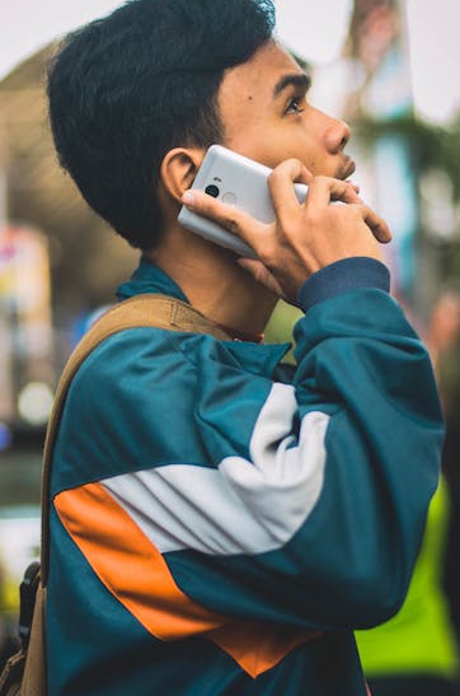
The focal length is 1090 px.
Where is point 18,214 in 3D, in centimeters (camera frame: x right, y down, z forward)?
(-687, -433, 3520)

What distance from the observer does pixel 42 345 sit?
27.4m

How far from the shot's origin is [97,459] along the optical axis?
130 cm

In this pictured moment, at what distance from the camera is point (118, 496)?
1.28 metres

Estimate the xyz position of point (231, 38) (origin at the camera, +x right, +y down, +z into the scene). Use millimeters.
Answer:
(2, -417, 1482)

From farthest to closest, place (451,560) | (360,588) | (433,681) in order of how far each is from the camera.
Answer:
1. (451,560)
2. (433,681)
3. (360,588)

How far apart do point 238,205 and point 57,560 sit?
20.2 inches

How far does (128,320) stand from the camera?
1.38 meters

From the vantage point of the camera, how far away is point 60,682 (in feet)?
4.37

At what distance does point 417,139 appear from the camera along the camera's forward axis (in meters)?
9.57

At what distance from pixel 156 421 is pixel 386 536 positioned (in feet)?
0.95

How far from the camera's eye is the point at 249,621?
1.30 m

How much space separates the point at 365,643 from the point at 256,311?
219 cm

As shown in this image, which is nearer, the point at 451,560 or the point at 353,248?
the point at 353,248

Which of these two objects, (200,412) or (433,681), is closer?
(200,412)

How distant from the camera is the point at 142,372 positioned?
1.28 m

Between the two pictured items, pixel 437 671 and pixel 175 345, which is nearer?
pixel 175 345

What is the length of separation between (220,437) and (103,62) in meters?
0.57

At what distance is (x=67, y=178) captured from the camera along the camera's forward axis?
67.1 inches

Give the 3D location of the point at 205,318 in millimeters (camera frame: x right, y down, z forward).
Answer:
(-34, -39, 1470)

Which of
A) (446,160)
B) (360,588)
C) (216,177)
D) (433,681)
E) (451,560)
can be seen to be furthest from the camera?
(446,160)

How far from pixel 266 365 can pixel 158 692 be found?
0.44m

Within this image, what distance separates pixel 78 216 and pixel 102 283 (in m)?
18.6
